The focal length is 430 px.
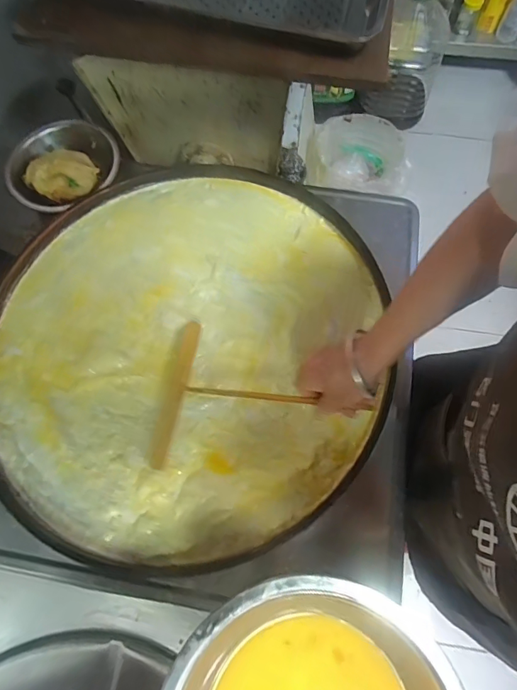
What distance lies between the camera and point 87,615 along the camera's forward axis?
70.0 centimetres

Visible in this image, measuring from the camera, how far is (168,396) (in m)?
0.569

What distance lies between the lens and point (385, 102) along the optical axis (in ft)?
4.914

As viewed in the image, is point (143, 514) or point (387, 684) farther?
point (143, 514)

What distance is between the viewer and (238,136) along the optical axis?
861 millimetres

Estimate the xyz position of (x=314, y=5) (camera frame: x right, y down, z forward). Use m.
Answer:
(0.086, -0.521, 0.592)

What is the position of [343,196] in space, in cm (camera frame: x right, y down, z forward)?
(14.3, -25.2, 68.4)

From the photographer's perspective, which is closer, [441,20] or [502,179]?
[502,179]

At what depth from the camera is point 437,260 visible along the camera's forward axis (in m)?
0.359

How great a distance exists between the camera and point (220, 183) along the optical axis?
65.5 cm

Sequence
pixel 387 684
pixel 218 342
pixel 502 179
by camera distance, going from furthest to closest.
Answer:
pixel 218 342
pixel 387 684
pixel 502 179

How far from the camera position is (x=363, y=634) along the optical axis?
330 millimetres

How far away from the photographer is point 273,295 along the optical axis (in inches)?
23.38

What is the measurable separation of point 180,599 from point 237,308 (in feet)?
1.136

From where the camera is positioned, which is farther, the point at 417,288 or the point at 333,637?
the point at 417,288

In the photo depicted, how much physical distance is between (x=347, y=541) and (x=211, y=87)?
29.90 inches

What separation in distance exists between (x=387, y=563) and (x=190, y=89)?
0.812m

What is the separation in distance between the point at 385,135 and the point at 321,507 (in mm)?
1284

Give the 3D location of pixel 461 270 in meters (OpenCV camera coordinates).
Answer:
(0.176, -0.066, 0.355)

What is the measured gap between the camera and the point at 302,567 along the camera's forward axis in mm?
542

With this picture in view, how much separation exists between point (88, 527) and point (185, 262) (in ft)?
1.134

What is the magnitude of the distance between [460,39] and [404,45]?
38.0 cm

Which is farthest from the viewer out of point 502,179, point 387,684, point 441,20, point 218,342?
point 441,20
